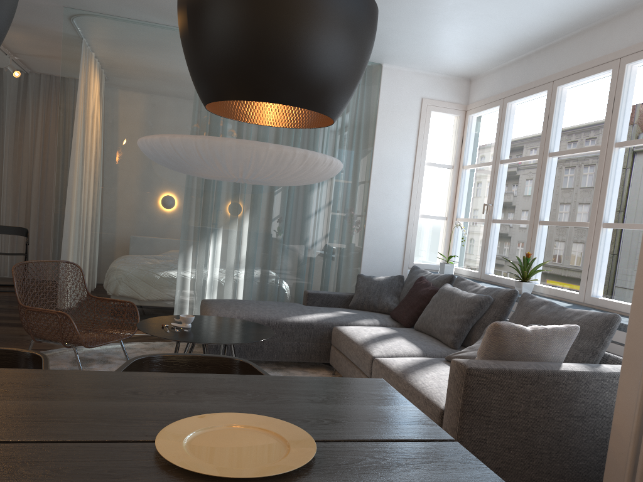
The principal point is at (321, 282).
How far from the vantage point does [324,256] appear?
18.1ft

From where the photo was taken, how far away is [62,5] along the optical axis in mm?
4650

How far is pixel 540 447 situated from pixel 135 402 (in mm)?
1860

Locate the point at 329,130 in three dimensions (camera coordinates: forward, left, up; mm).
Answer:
(5354, -76, 1465)

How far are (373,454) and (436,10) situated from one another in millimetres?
3648

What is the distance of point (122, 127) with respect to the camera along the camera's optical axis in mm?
4904

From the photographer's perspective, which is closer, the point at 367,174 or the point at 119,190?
the point at 119,190

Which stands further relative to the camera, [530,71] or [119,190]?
[119,190]

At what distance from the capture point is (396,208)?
5.62m

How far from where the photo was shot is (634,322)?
2.23m

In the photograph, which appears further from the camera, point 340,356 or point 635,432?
point 340,356

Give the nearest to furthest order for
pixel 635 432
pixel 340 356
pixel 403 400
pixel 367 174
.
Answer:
pixel 403 400 < pixel 635 432 < pixel 340 356 < pixel 367 174

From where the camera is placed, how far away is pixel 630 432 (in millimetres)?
2216

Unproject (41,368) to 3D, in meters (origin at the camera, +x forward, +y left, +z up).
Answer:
(1.82, 0.92, -0.28)

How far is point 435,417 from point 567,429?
1.96 ft

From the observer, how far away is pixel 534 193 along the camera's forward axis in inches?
176

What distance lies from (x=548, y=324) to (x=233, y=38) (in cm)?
271

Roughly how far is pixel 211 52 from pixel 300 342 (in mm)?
3463

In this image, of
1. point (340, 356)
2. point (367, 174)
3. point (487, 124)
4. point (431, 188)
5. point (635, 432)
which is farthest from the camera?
point (431, 188)

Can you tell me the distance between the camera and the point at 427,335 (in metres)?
4.16

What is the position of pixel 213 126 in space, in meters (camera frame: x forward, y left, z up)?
(5.09, 0.99, 1.43)

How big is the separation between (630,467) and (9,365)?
232cm

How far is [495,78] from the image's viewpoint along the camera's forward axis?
518 centimetres
